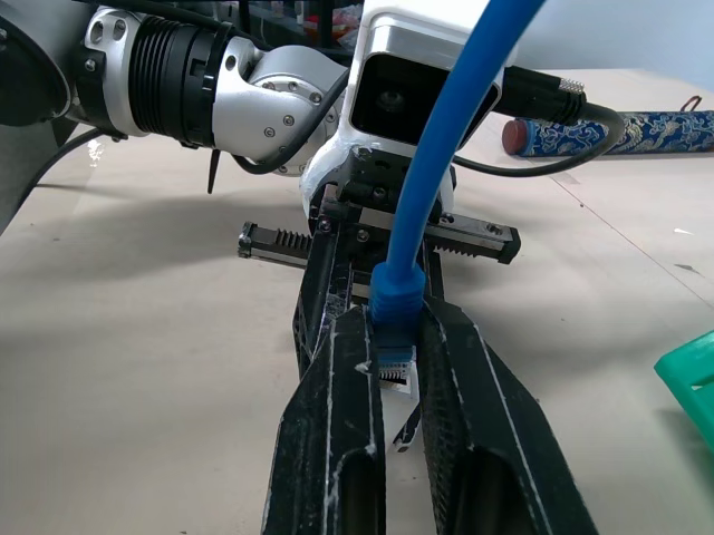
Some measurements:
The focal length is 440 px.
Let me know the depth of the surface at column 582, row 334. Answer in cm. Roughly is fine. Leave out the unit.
22
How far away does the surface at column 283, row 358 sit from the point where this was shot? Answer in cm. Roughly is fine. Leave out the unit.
20
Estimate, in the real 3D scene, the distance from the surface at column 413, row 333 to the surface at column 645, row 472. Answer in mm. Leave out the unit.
136
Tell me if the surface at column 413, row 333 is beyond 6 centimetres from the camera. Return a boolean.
True
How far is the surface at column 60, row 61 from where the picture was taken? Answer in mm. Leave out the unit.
191
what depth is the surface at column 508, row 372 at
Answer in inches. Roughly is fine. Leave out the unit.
3
